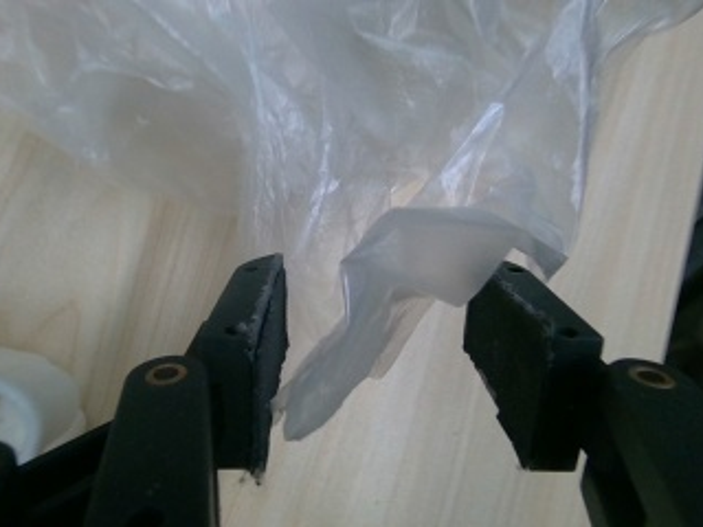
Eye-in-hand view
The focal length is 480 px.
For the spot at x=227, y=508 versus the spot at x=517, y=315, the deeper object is the spot at x=227, y=508.
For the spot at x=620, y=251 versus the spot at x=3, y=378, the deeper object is the spot at x=620, y=251.
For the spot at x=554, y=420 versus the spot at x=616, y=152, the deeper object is the spot at x=616, y=152.
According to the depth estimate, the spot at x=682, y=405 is 0.062 meters from the camera.
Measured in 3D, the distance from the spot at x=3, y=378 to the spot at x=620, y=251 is 0.223 meters.
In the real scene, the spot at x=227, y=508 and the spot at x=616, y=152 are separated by 0.216 meters, point to point.
